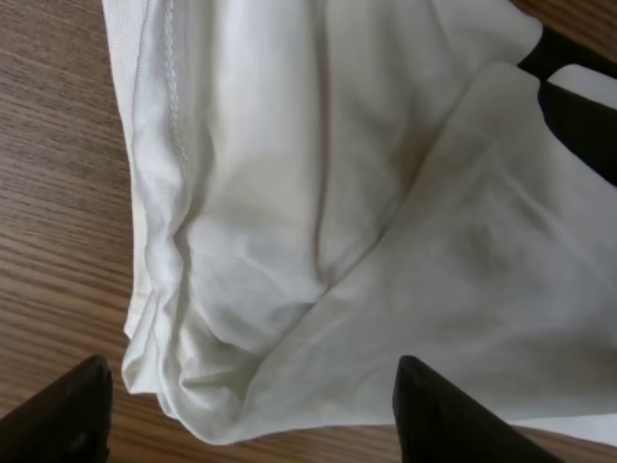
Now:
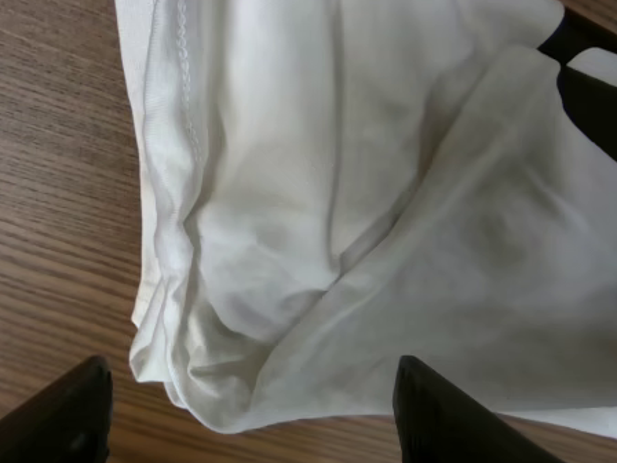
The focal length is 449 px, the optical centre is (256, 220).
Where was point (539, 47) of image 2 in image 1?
[518, 64]
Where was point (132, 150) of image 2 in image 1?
[124, 164]
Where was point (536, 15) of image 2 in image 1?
[515, 33]
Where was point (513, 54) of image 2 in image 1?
[493, 71]
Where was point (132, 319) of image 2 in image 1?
[125, 330]
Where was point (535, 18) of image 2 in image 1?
[514, 36]
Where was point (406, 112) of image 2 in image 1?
[393, 126]
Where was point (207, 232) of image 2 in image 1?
[197, 245]
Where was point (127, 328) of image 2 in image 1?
[120, 339]
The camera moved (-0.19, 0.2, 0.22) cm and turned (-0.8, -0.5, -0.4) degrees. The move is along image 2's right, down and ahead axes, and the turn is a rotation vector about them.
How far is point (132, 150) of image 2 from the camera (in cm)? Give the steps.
Match in image 1: (124, 164)
Lens distortion: small
Corrected for the turn = (124, 164) rotated by (0.8, 0.5, 0.4) degrees = (128, 157)
Parallax in y = 157 - 150 = 7 px, too small to triangulate
Depth by eye ~ 15.2 cm
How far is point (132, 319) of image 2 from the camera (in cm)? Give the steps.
Match in image 1: (125, 330)
Lens distortion: small
Corrected for the turn = (125, 330) rotated by (0.8, 0.5, 0.4) degrees = (129, 322)
Parallax in x = 129 - 132 = -3 px, too small to triangulate
Depth by eye ~ 18.8 cm
